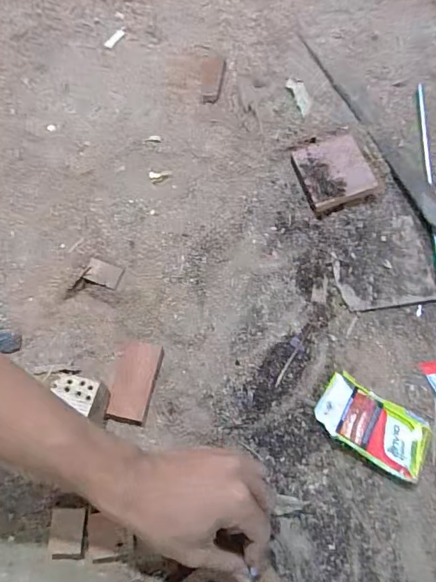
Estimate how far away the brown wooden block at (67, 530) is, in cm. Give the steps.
Edges: (67, 508), (67, 558)
Physical size: about 4.5 cm
Size in the image = 558 - 508 = 50 px
Focal length: about 430 px
Depth = focal length * physical size / size in the image = 430 * 4.5 / 50 = 38.7 cm
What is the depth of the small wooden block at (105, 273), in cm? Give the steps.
Edges: (86, 267), (120, 280)
Physical size: about 3.9 cm
Size in the image = sqrt((120 - 86)^2 + (280 - 267)^2) = 36 px
Depth = focal length * physical size / size in the image = 430 * 3.9 / 36 = 46.6 cm
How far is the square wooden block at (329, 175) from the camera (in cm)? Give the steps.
Edges: (301, 187), (367, 160)
Physical size: about 8.5 cm
Size in the image = sqrt((367 - 301)^2 + (187 - 160)^2) = 71 px
Depth = focal length * physical size / size in the image = 430 * 8.5 / 71 = 51.5 cm
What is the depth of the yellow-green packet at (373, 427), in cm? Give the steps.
Edges: (320, 396), (424, 459)
Physical size: about 11.7 cm
Size in the image = sqrt((424 - 320)^2 + (459 - 396)^2) = 122 px
Depth = focal length * physical size / size in the image = 430 * 11.7 / 122 = 41.2 cm
